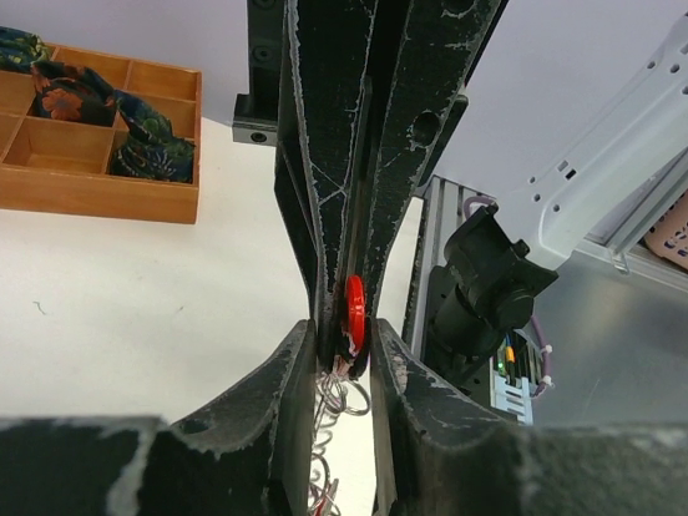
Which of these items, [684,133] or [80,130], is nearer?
[684,133]

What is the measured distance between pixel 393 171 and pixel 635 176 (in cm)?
28.5

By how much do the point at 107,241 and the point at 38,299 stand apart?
8.8 centimetres

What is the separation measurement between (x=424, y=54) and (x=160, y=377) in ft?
1.146

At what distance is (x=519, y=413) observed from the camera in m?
0.460

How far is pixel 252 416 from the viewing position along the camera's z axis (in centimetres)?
7.8

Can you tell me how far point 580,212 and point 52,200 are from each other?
1.532 feet

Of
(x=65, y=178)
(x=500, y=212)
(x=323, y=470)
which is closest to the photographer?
(x=323, y=470)

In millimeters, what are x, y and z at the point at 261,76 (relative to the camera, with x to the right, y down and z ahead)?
(-26, -57, 153)

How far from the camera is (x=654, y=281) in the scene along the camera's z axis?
27.66 inches

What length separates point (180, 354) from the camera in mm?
408

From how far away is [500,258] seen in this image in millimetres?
385

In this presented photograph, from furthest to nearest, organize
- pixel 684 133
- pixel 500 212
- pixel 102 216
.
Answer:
pixel 102 216, pixel 500 212, pixel 684 133

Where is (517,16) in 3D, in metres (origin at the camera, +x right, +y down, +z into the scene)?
(0.210, -0.291, 0.583)

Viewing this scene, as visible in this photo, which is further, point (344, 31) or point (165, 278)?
point (165, 278)

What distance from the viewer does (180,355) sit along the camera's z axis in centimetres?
40.7

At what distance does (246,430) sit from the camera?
0.071 m

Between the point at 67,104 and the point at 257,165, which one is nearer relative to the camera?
the point at 67,104

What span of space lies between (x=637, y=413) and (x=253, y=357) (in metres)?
0.404

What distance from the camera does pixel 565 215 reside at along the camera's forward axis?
358 mm

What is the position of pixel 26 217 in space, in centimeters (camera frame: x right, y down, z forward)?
(-30.4, -3.9, 46.5)

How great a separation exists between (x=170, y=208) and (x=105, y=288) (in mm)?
107

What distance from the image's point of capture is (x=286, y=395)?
8.8 cm
